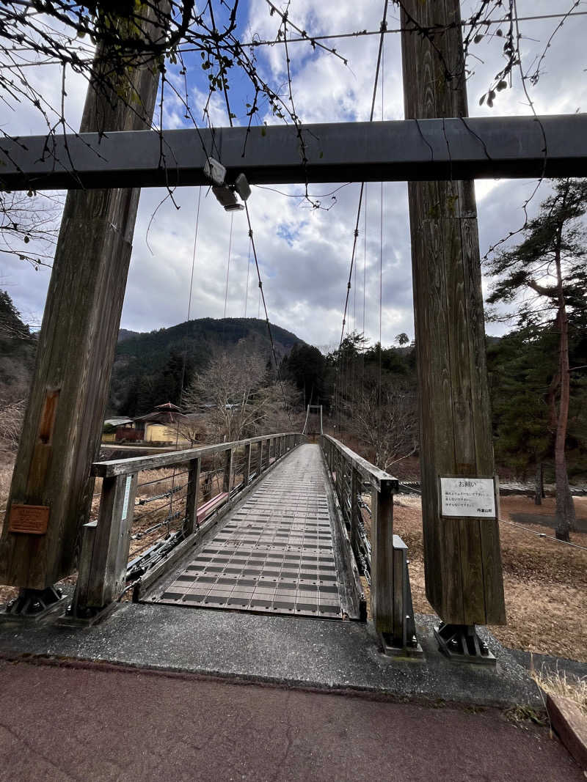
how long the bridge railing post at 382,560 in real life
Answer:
0.94 m
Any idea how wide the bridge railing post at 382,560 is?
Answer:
0.14 m
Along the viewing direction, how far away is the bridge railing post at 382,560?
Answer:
2.45 m
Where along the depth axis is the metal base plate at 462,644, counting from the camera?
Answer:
2.34 m
